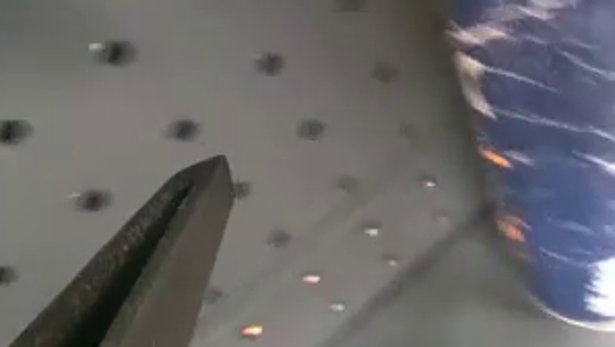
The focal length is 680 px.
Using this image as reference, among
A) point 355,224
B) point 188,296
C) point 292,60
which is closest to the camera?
point 188,296

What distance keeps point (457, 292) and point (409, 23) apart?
10.7cm

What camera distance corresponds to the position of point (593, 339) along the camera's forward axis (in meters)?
0.21

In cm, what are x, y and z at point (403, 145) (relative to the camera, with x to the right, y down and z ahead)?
(2.7, -0.8, 18.9)

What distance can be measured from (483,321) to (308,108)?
109mm

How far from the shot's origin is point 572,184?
159mm

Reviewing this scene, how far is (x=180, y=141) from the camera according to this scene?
146 mm

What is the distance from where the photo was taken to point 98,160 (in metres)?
0.14

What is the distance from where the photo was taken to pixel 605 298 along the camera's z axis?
0.20 metres

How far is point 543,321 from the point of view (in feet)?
0.72

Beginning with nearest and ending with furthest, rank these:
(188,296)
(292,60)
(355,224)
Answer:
(188,296), (292,60), (355,224)

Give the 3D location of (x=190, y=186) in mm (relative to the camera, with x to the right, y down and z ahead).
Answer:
(-19, 2, 119)

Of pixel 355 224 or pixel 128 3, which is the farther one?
pixel 355 224

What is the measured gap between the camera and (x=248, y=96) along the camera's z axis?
5.86 inches

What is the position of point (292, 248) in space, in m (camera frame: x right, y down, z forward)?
(-0.004, 0.020, 0.186)

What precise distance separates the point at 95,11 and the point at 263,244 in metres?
0.07

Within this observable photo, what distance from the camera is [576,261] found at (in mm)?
185

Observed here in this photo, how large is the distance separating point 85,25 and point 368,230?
0.10m

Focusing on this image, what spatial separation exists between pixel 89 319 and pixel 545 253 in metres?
0.14

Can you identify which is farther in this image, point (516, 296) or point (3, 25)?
point (516, 296)

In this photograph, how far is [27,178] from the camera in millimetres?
132

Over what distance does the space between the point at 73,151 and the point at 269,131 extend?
42 mm

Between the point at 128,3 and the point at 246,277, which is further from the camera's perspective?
the point at 246,277
